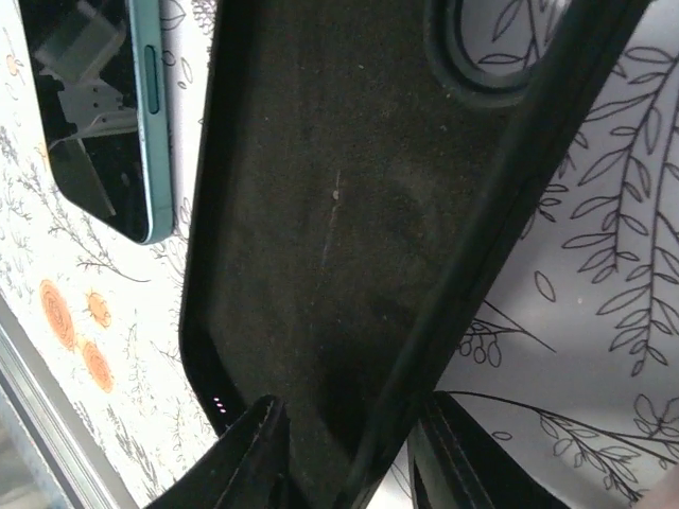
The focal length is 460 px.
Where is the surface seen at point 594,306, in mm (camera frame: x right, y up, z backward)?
(41, -9, -73)

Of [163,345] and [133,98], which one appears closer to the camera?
[133,98]

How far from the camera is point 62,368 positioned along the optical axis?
10.34 inches

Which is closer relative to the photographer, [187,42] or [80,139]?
[187,42]

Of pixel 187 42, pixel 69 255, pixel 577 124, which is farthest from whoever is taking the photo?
pixel 69 255

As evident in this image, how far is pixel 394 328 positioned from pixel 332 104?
4.5 centimetres

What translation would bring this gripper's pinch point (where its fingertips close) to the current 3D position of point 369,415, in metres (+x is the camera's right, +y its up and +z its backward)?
(0.003, -0.001, -0.006)

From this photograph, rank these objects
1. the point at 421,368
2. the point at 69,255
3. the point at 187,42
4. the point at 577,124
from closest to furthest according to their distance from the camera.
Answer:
the point at 577,124, the point at 421,368, the point at 187,42, the point at 69,255

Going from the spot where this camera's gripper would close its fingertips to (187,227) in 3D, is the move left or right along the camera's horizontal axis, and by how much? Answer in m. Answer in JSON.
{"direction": "left", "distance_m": 0.050}

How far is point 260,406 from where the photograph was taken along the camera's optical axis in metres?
0.084

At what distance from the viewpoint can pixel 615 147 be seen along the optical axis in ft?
0.213

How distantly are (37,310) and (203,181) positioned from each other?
205 mm

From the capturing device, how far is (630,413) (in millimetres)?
74

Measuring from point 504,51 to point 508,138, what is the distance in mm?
15

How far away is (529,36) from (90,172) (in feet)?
0.464

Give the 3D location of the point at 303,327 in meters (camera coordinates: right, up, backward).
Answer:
(-0.008, -0.018, -0.110)

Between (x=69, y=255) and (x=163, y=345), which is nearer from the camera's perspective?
(x=163, y=345)

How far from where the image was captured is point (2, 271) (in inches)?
11.11

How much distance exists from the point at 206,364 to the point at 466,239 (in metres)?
0.098

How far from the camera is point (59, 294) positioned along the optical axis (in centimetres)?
22.9

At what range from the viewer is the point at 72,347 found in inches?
9.41

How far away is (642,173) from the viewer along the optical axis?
0.064 m

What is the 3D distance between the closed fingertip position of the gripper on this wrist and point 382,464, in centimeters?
1.5

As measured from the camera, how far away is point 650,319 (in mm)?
68

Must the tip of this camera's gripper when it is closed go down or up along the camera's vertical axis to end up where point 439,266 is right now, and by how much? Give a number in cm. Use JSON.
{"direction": "up", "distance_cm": 3.3}

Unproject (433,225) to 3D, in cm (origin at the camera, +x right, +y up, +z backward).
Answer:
(1.7, 0.5, -8.0)

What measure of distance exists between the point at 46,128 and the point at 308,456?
146mm
